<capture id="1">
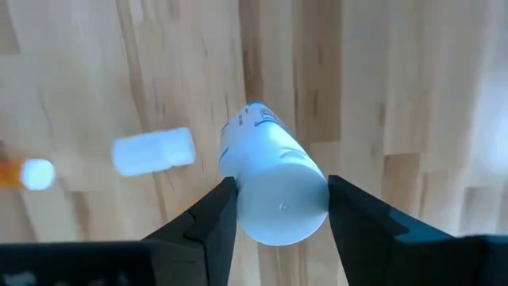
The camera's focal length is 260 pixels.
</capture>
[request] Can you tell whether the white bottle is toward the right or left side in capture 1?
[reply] left
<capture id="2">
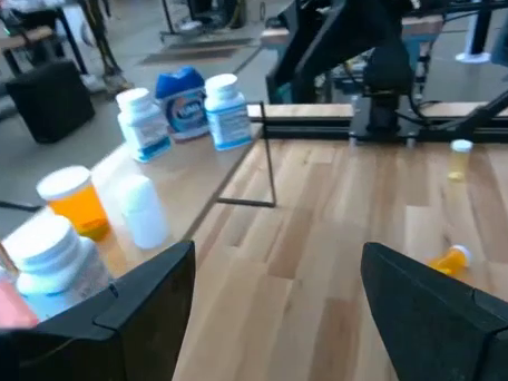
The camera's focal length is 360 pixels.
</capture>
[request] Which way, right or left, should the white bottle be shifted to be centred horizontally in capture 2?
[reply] right
